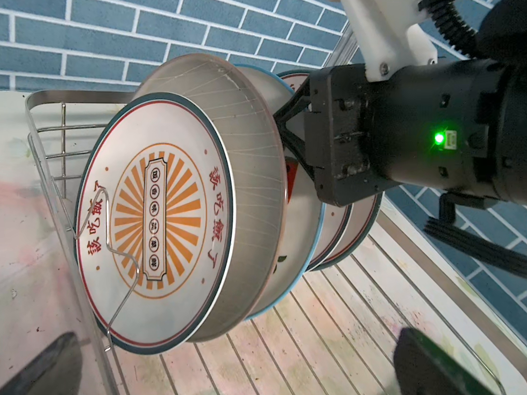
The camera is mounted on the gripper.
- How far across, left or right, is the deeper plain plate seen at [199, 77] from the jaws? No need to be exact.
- left 1 inch
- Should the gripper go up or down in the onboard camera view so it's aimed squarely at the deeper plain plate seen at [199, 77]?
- up
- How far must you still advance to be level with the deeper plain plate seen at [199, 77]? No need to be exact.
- 7 inches
